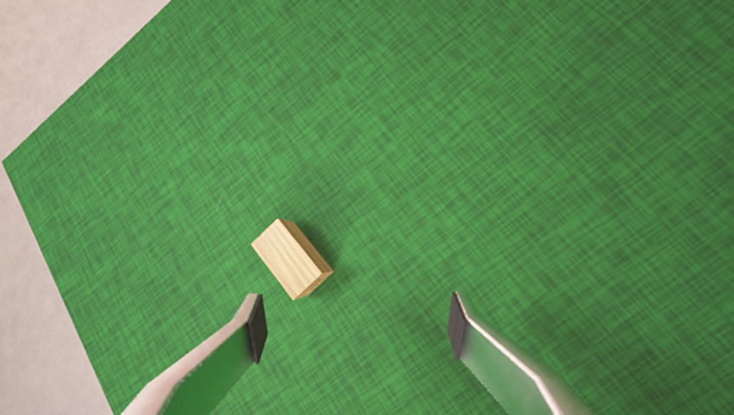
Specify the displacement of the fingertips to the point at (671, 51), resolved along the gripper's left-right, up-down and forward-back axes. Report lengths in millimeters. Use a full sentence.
The TCP reaches the point at (671, 51) after a tool-frame translation of 179 millimetres right, 103 millimetres up and 92 millimetres forward.
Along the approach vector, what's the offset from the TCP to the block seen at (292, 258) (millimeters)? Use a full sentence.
The block seen at (292, 258) lies ahead of the gripper tips, along the gripper axis, by 61 millimetres.
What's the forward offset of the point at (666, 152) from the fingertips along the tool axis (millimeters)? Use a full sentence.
The gripper's remaining advance to be level with the point at (666, 152) is 63 millimetres.
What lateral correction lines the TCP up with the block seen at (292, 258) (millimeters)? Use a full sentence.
Centering the tool tip on the block seen at (292, 258) calls for a sideways translation of 40 millimetres left.
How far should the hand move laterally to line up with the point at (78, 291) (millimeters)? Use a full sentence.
Compared with the fingertips, the point at (78, 291) sits off to the side by 221 millimetres left.
